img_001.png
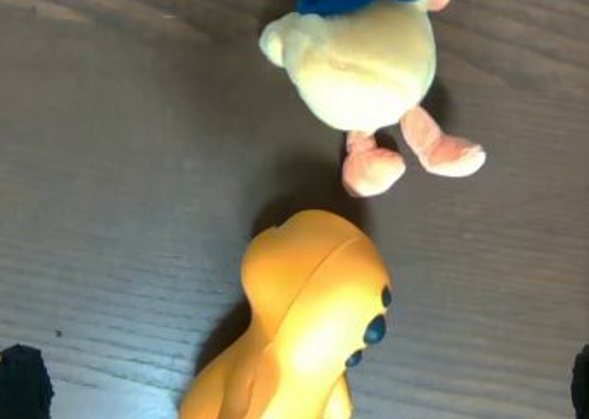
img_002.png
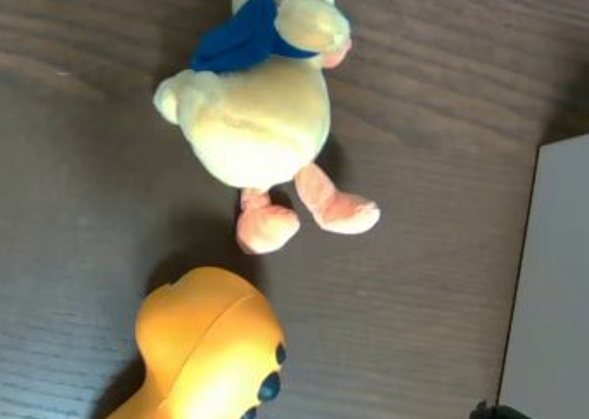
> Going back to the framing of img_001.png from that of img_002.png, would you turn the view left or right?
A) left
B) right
A)
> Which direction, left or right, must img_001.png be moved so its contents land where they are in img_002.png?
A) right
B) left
B)
